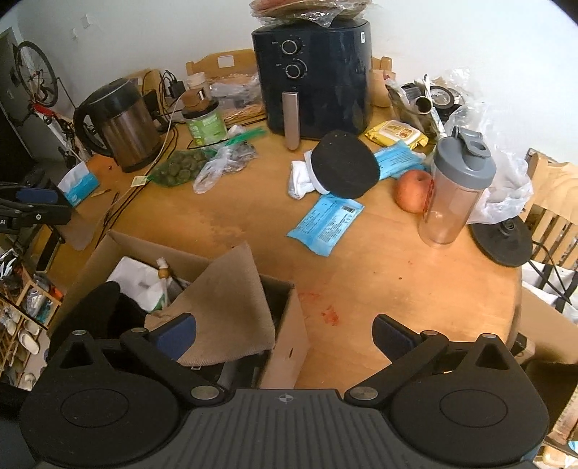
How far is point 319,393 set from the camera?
6.0cm

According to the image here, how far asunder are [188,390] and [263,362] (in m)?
0.136

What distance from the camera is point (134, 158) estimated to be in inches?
24.89

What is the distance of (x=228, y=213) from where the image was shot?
497 millimetres

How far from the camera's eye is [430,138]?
1.663 feet

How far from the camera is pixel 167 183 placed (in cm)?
56.5

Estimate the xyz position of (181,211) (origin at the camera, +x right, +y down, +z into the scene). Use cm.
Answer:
(-21.1, -7.8, 52.2)

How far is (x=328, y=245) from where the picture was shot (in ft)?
1.348

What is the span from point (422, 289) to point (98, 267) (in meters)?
0.442

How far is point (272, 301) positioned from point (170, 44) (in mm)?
1209

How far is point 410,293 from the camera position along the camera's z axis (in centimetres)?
36.0

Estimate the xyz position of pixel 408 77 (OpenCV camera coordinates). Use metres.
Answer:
(0.369, -0.520, 0.629)

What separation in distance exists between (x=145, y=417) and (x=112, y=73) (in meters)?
1.702

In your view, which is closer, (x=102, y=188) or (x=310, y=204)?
(x=310, y=204)

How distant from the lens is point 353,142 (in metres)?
0.453

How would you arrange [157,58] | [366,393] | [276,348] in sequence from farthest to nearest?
[157,58]
[276,348]
[366,393]

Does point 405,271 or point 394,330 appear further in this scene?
point 405,271

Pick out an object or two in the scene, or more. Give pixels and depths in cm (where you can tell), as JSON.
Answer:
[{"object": "black round lid", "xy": [343, 166], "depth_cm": 42.3}, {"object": "tan cloth", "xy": [231, 307], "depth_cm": 20.0}, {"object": "table", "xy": [379, 274], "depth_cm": 38.5}, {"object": "open cardboard box", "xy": [289, 339]}]
